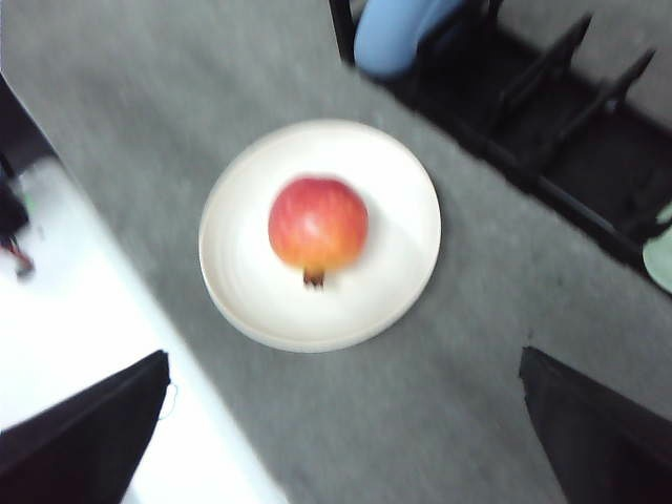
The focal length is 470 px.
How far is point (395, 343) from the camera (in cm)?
36.7
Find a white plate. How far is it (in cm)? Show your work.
Location: (259, 293)
Opposite edges: (200, 235), (439, 235)
Span in pixels = 439 - 200 = 239 px
Real span ≈ 19.9 cm
Distance from the camera = focal length · real span / span in pixels = 470 · 19.9 / 239 = 39.1 cm
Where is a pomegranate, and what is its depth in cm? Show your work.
Location: (318, 221)
Opposite edges: (283, 189), (352, 261)
Span in pixels = √((352 - 283)² + (261 - 189)²) = 100 px
Real span ≈ 7.5 cm
Distance from the camera = focal length · real span / span in pixels = 470 · 7.5 / 100 = 35.2 cm
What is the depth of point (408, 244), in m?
0.391
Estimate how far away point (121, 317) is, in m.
0.411
